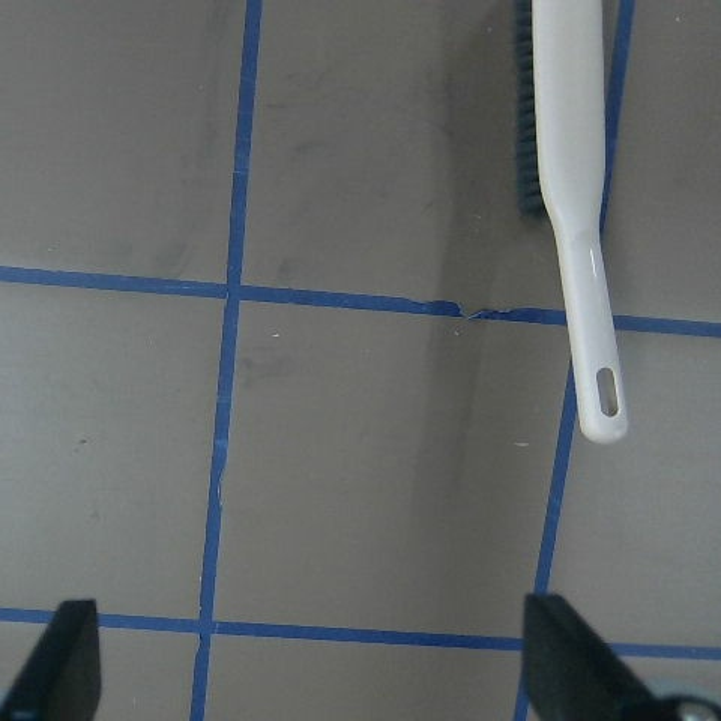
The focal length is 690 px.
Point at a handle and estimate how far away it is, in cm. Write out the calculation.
Location: (601, 398)
Edge pixels: (578, 230), (606, 441)
Size in pixels = sqrt((606 - 578)^2 + (441 - 230)^2) = 213 px
True size: about 12.3 cm
Distance from the camera = focal length * true size / size in pixels = 690 * 12.3 / 213 = 39.8 cm
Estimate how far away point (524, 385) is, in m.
0.48
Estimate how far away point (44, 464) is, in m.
0.48
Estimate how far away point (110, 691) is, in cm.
50.4
